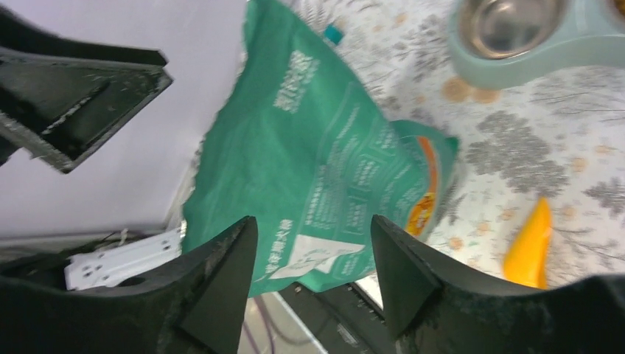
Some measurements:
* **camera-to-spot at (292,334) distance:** 596 mm
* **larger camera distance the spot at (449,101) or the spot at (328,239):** the spot at (449,101)
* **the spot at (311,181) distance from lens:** 235 mm
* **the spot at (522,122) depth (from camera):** 413 mm
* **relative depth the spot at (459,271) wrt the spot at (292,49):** -115 mm
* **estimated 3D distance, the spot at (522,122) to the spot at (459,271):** 419 mm
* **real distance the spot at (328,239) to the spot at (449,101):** 323 mm
